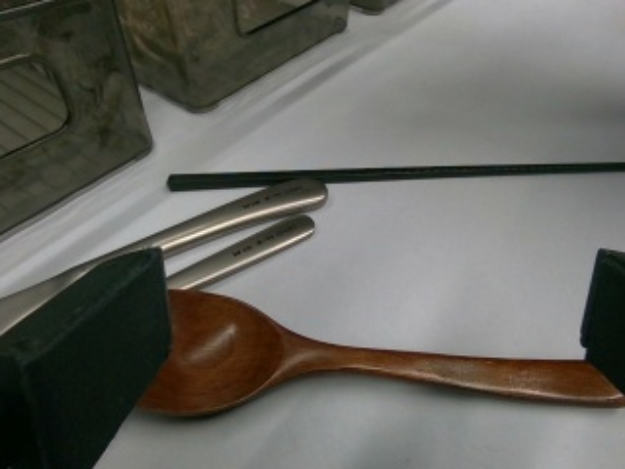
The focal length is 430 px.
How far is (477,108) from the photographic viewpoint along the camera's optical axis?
257 millimetres

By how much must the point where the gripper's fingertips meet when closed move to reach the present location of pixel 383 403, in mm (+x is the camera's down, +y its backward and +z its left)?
(49, -27, -7)

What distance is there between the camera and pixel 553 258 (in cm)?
18.0

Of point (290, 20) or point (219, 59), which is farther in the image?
point (290, 20)

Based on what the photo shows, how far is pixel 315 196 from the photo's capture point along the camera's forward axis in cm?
19.4

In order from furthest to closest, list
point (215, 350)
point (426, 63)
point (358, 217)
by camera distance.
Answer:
point (426, 63), point (358, 217), point (215, 350)

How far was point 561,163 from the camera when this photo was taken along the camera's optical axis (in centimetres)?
22.4

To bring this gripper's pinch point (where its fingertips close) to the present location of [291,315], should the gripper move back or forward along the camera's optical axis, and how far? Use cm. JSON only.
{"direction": "forward", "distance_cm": 4.8}

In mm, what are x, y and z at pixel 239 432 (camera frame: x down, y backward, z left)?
(62, -133, 23)

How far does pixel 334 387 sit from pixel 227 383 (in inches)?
1.41

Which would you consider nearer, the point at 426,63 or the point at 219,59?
the point at 219,59

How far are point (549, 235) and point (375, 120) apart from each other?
0.371 ft

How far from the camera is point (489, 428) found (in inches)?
5.28

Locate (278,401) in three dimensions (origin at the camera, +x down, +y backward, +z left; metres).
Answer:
(0.055, -0.140, 0.011)

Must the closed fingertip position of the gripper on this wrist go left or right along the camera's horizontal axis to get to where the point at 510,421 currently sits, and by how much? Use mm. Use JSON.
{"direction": "right", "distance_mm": 49}

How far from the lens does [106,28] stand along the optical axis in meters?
0.17

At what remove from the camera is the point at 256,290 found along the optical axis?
168mm

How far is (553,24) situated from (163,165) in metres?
0.34

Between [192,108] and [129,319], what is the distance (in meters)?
0.19

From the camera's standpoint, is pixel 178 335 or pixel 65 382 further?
pixel 178 335

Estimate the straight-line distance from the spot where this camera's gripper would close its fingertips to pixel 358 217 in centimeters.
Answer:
8.3

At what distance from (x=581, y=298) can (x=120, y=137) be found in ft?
0.69

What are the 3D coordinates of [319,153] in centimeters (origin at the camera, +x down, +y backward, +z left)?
(-4.3, -22.3, -0.4)

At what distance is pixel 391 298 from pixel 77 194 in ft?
0.48

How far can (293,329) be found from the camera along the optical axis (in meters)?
0.16

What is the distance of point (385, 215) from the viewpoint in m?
0.20

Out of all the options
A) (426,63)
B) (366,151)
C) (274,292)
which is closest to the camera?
(274,292)
